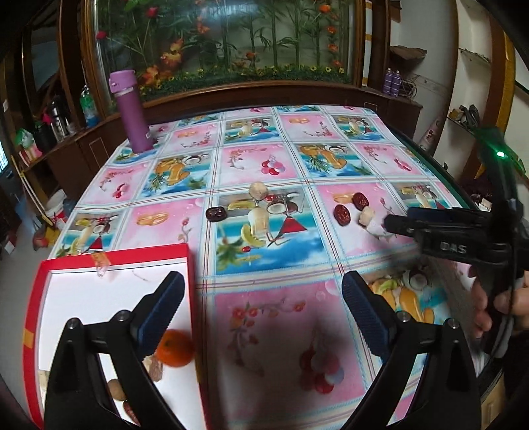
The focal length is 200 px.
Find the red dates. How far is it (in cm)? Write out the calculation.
Pixel: (342, 215)
Edge pixels: (336, 204), (347, 225)
Span in the image = √((347 - 336)² + (225 - 204)²) = 24 px
True span ≈ 3.0 cm
Distance from the camera = focal length × true span / span in the image = 200 × 3.0 / 24 = 25.0 cm
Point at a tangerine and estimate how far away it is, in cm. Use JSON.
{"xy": [175, 347], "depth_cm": 12.2}
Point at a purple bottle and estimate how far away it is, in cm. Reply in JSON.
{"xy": [130, 112], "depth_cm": 35.0}
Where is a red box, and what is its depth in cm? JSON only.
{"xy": [190, 297], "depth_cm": 16.4}
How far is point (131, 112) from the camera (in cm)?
35.2
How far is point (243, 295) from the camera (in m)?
0.19
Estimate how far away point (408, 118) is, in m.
1.14
